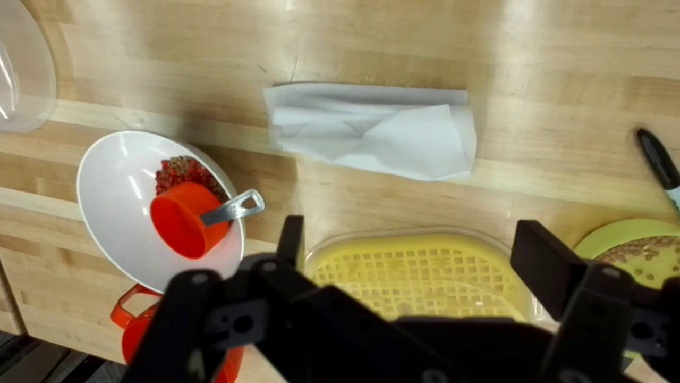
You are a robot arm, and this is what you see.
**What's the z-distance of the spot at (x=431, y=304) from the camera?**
approximately 0.388 m

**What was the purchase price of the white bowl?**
The purchase price of the bowl cannot be determined from the photograph.

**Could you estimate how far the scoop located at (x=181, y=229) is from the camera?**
approximately 0.413 m

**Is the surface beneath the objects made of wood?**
Yes, it appears wooden.

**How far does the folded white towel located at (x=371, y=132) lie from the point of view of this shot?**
approximately 0.330 m

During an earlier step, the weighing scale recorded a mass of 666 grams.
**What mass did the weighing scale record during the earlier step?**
666 grams

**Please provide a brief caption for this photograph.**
Robot gripper above a cluttered wooden tabletop

